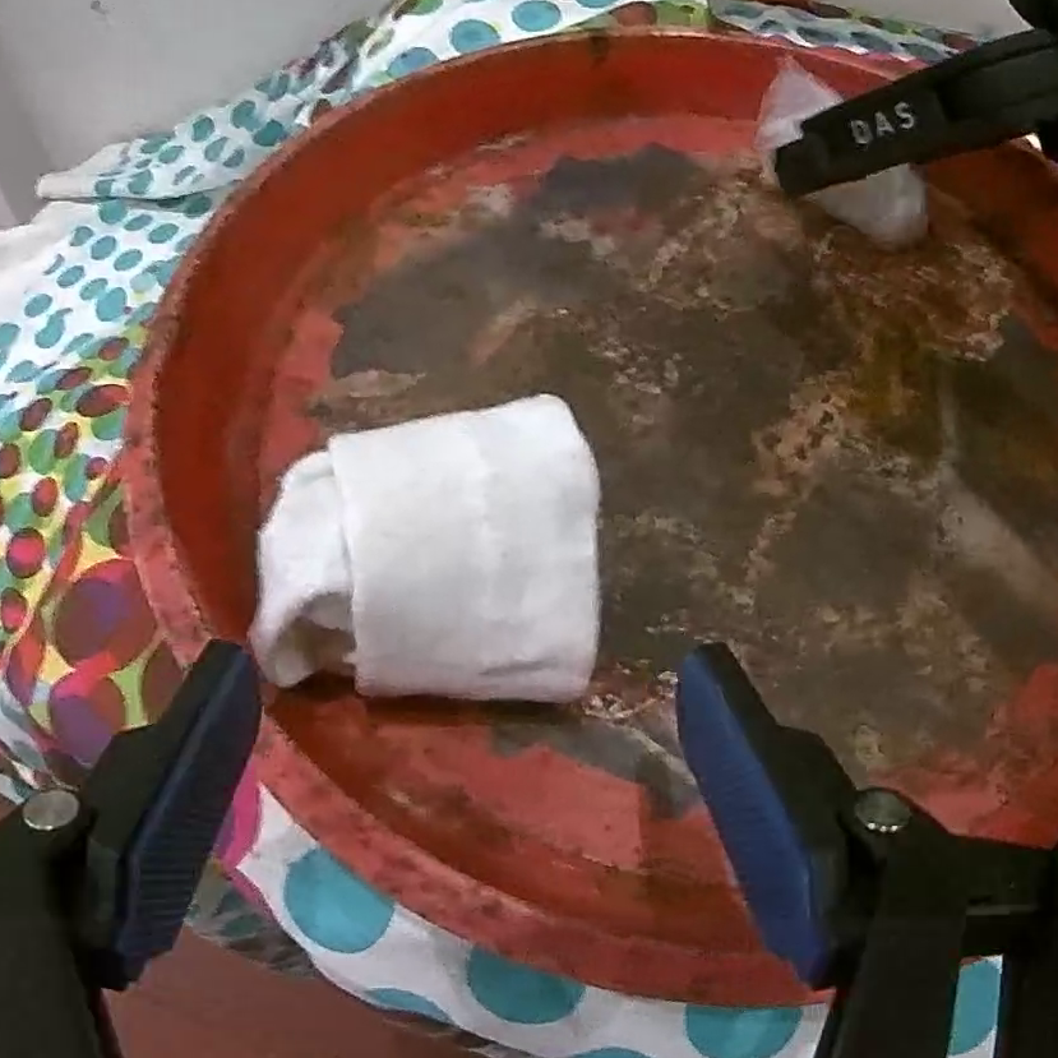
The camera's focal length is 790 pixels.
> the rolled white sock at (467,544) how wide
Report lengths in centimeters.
It measures about 6.4 cm.
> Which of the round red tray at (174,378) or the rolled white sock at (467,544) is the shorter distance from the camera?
The rolled white sock.
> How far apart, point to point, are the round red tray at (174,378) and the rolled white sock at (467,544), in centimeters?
They're about 9.8 cm apart.
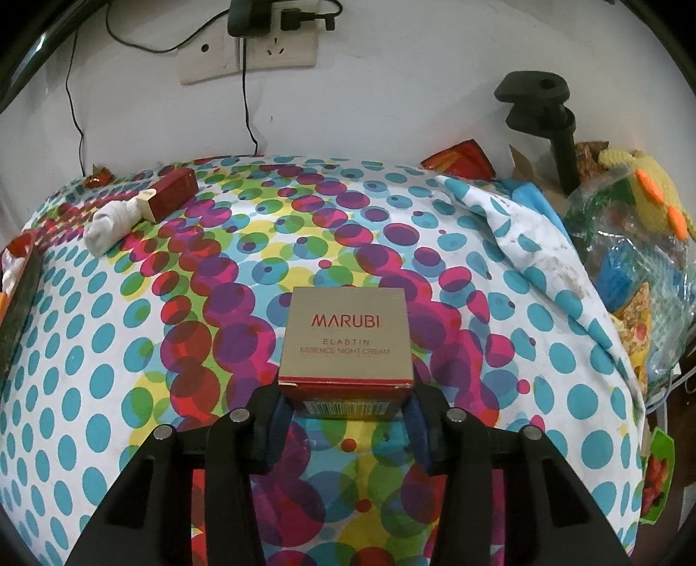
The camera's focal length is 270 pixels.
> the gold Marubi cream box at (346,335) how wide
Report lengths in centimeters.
It measures about 4.5 cm.
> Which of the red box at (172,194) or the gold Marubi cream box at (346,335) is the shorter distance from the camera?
The gold Marubi cream box.
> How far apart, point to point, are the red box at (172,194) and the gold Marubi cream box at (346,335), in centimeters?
They're about 21.9 cm apart.
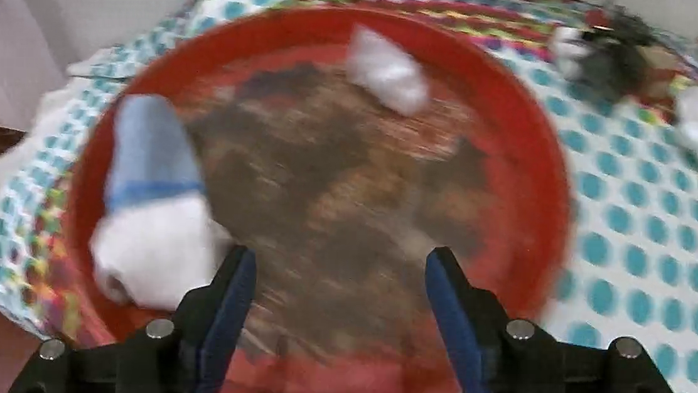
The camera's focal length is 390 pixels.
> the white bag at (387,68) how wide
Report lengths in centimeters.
It measures about 4.1 cm.
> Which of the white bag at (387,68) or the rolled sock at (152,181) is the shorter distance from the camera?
The rolled sock.
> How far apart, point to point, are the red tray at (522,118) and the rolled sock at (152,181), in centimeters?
They're about 24.7 cm apart.
